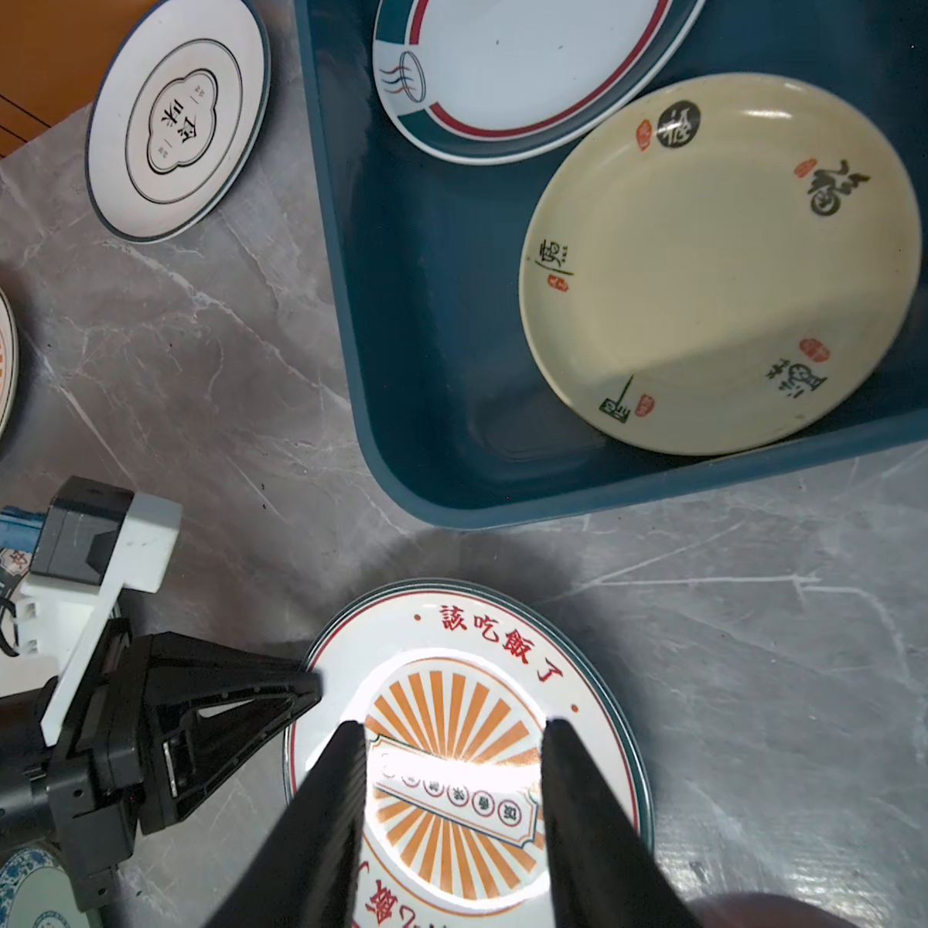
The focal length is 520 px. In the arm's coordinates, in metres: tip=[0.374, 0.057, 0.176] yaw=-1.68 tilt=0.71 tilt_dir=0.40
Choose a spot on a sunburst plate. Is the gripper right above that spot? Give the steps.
Sunburst plate: at (450, 642)
Spot straight below the gripper: (591, 617)
Offset right in the picture ≈ -0.066 m
Offset up in the picture ≈ -0.013 m
Picture right, in the arm's axes = (cos(yaw), sin(yaw)) = (cos(-1.68), sin(-1.68)) = (-0.109, -0.994)
Picture up, in the arm's axes = (-sin(yaw), cos(yaw)) = (0.994, -0.109)
Move = offset right * picture right + offset up * picture up = -0.066 * (-0.109, -0.994) + (-0.013) * (0.994, -0.109) = (-0.006, 0.067) m
Target = tip + move = (0.374, 0.057) + (-0.006, 0.067) = (0.368, 0.124) m
Length of the move = sqrt((-0.006)^2 + 0.067^2) = 0.067 m
Lined up (within 0.02 m)? 0.067 >= 0.02, so no
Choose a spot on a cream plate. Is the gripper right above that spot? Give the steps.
Cream plate: at (716, 264)
Spot straight below the gripper: (591, 617)
Offset right in the picture ≈ 0.060 m
Offset up in the picture ≈ 0.146 m
Picture right, in the arm's axes = (cos(yaw), sin(yaw)) = (cos(-1.68), sin(-1.68)) = (-0.109, -0.994)
Picture up, in the arm's axes = (-sin(yaw), cos(yaw)) = (0.994, -0.109)
Move = offset right * picture right + offset up * picture up = 0.060 * (-0.109, -0.994) + 0.146 * (0.994, -0.109) = (0.139, -0.076) m
Target = tip + move = (0.374, 0.057) + (0.139, -0.076) = (0.513, -0.019) m
Length of the move = sqrt(0.139^2 + (-0.076)^2) = 0.158 m
Lined up (within 0.02 m)? 0.158 >= 0.02, so no
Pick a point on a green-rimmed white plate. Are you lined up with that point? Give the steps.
Green-rimmed white plate: at (523, 73)
Spot straight below the gripper: (591, 617)
Offset right in the picture ≈ -0.024 m
Offset up in the picture ≈ 0.256 m
Picture right, in the arm's axes = (cos(yaw), sin(yaw)) = (cos(-1.68), sin(-1.68)) = (-0.109, -0.994)
Picture up, in the arm's axes = (-sin(yaw), cos(yaw)) = (0.994, -0.109)
Move = offset right * picture right + offset up * picture up = -0.024 * (-0.109, -0.994) + 0.256 * (0.994, -0.109) = (0.257, -0.004) m
Target = tip + move = (0.374, 0.057) + (0.257, -0.004) = (0.631, 0.053) m
Length of the move = sqrt(0.257^2 + (-0.004)^2) = 0.257 m
Lined up (within 0.02 m)? 0.257 >= 0.02, so no
